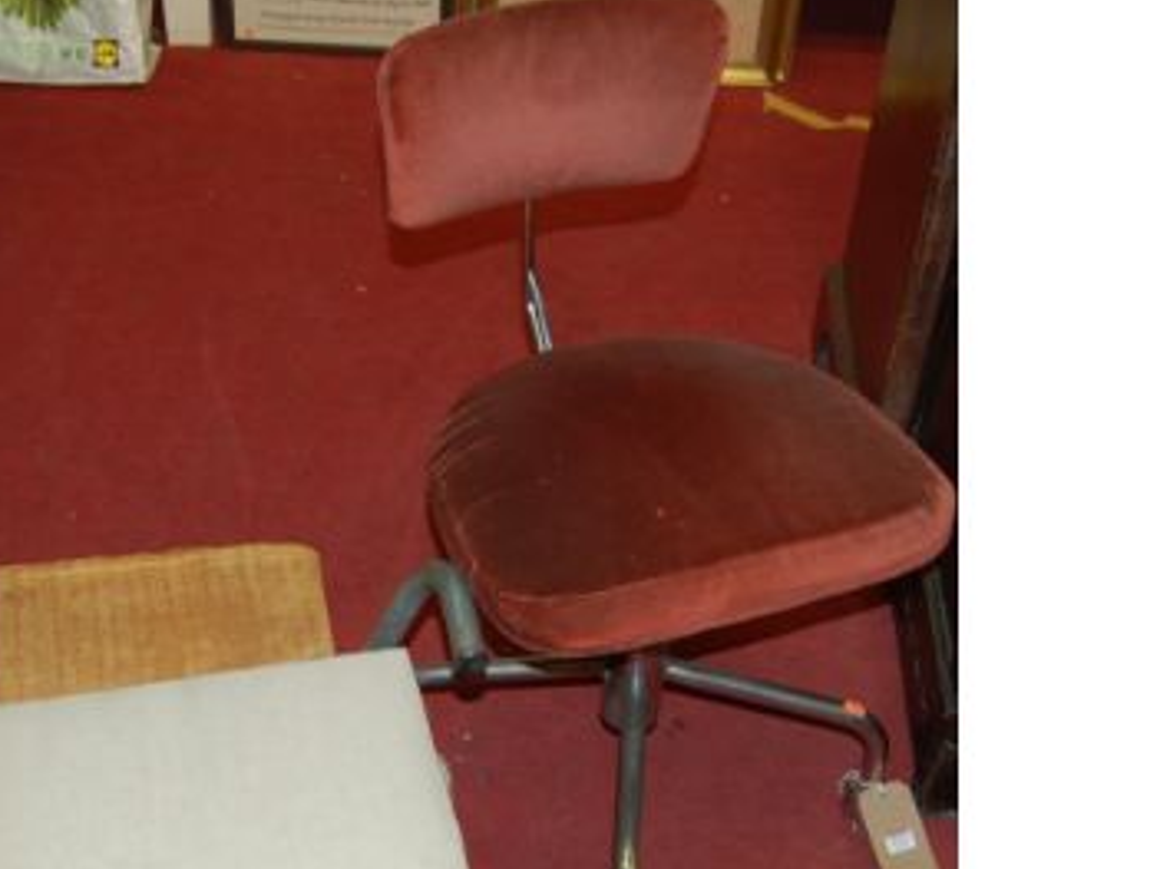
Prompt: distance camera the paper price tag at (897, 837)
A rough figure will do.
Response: About 251 cm.

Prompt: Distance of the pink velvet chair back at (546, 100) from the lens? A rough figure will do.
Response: The camera is 231 cm from the pink velvet chair back at (546, 100).

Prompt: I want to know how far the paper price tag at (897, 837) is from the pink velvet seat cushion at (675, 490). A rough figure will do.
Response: About 51 cm apart.

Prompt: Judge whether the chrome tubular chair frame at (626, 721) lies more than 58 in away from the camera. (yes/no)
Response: Yes

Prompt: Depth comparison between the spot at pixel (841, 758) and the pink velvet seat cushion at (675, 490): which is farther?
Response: The spot at pixel (841, 758) sits farther back.

